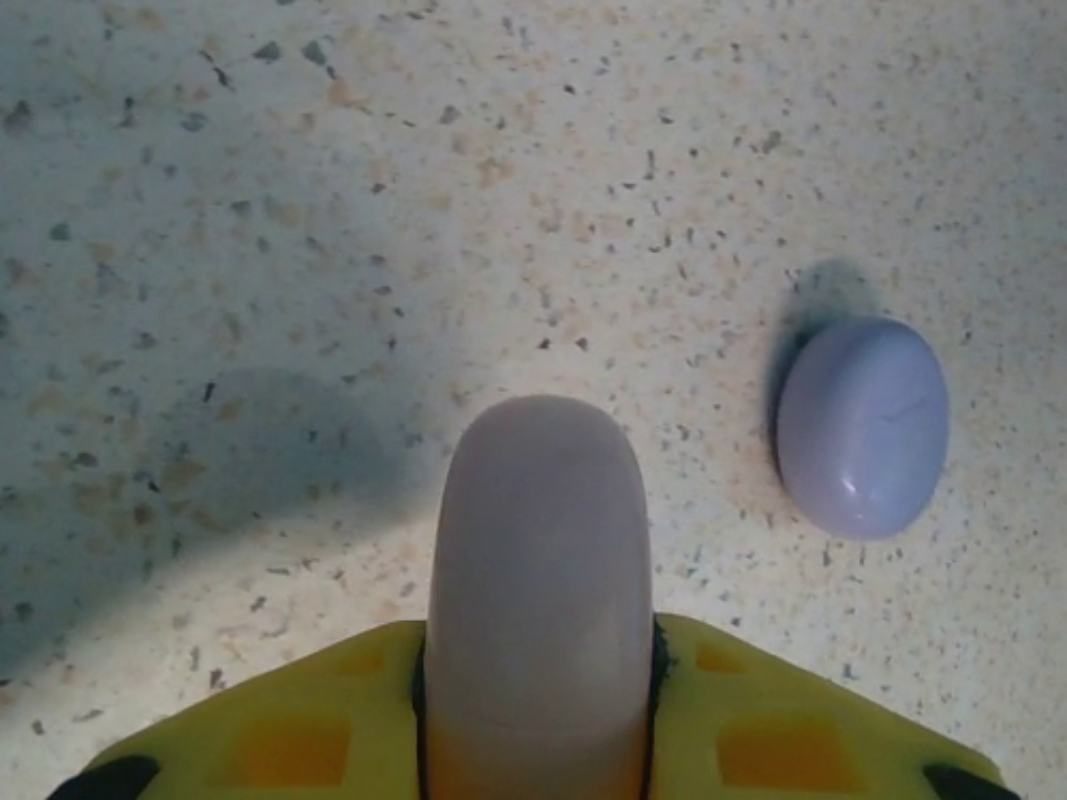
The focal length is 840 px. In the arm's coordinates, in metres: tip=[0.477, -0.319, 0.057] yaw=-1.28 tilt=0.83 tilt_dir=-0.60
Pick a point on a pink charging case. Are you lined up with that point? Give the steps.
Pink charging case: pixel (535, 578)
Going straight down, the gripper lands at: (368, 597)
Gap right in the picture: about -0.013 m, after correcting for the viewing angle (in raw pixels, the point is right of the landing spot)
Gap up in the picture: about 0.014 m
Picture right, in the arm's axes = (cos(yaw), sin(yaw)) = (cos(-1.28), sin(-1.28)) = (0.287, -0.958)
Picture up, in the arm's axes = (-sin(yaw), cos(yaw)) = (0.958, 0.287)
Move = gap right * picture right + gap up * picture up = -0.013 * (0.287, -0.958) + 0.014 * (0.958, 0.287) = (0.010, 0.016) m
Target = tip + move = (0.477, -0.319) + (0.010, 0.016) = (0.487, -0.303) m
Distance to move = sqrt(0.010^2 + 0.016^2) = 0.019 m
Lined up (within 0.02 m)? 0.019 < 0.02, so yes
